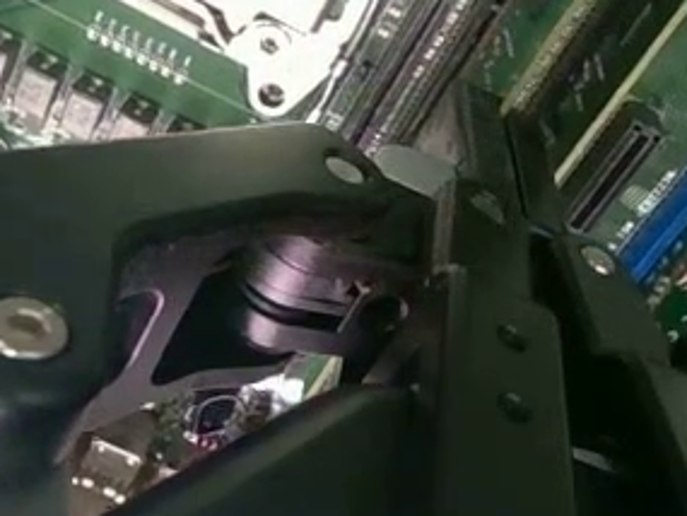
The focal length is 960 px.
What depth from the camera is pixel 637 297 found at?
0.414ft

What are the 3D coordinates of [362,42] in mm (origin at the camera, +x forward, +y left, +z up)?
(187, -4, 43)

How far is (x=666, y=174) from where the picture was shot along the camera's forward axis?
19.7 cm

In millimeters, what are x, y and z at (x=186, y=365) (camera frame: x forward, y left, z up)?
(106, 17, -11)

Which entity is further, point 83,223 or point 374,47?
point 374,47

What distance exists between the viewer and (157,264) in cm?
9.6

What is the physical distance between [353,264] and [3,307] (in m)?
0.048

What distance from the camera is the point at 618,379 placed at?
105 mm

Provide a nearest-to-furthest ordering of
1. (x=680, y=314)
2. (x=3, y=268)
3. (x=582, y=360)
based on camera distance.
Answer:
(x=3, y=268) → (x=582, y=360) → (x=680, y=314)

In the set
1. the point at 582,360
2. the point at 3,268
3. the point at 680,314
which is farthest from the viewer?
the point at 680,314

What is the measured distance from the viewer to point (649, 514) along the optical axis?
0.291ft

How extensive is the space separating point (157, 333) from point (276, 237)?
17 mm

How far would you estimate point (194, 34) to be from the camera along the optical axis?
0.189 metres

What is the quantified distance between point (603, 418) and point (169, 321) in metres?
0.048

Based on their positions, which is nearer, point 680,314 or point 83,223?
point 83,223

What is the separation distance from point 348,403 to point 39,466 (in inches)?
1.06

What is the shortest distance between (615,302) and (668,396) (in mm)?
25

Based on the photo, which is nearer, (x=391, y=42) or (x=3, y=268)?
(x=3, y=268)

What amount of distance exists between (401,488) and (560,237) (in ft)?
0.220

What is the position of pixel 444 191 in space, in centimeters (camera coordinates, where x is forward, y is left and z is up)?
(13.2, -1.4, 0.9)

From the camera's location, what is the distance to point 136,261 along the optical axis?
92 millimetres

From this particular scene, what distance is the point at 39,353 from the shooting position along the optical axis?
74 mm

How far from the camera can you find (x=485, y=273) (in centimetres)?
11.5
